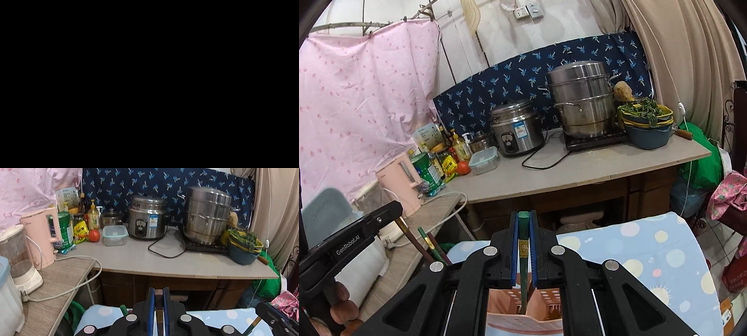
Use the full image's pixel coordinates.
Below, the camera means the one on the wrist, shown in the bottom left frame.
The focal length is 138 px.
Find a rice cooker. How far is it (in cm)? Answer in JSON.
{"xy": [146, 217], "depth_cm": 77.8}
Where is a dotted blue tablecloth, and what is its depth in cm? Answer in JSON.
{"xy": [232, 318], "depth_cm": 41.9}
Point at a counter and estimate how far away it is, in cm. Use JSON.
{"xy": [180, 264], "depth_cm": 66.9}
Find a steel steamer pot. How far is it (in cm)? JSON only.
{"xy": [207, 215], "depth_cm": 69.4}
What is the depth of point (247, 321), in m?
0.40
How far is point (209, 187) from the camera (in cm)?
68.1
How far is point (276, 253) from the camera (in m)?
1.02
